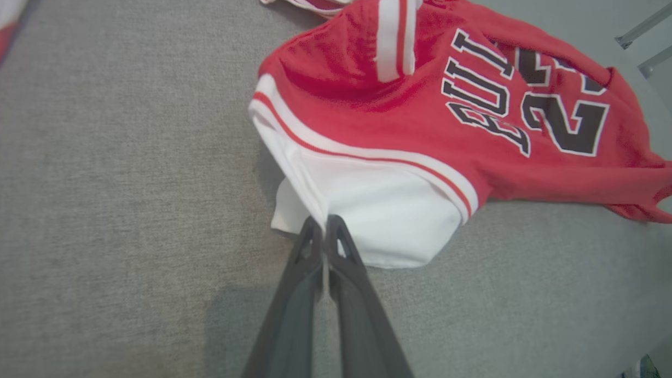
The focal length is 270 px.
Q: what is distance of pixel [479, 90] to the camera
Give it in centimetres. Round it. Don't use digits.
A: nineteen centimetres
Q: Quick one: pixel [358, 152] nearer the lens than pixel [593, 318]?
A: yep
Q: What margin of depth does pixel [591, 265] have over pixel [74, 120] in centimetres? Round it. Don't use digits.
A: ten centimetres
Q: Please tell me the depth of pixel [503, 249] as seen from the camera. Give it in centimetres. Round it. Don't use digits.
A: nineteen centimetres
